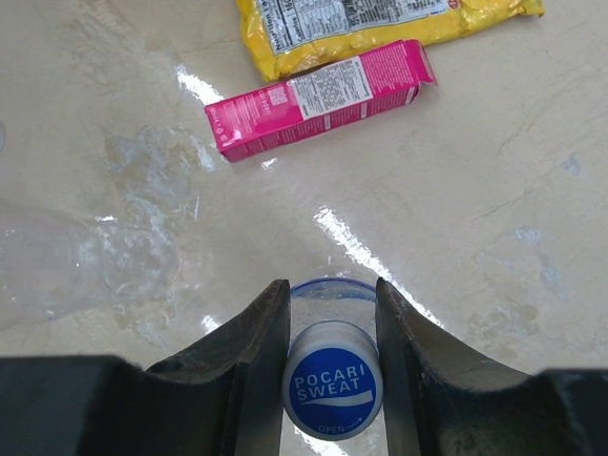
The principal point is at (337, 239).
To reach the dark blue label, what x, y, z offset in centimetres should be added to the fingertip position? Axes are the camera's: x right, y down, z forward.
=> (0.0, 2.4, -3.3)
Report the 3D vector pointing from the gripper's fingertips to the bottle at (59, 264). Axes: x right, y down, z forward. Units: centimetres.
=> (-22.0, 0.2, 17.7)
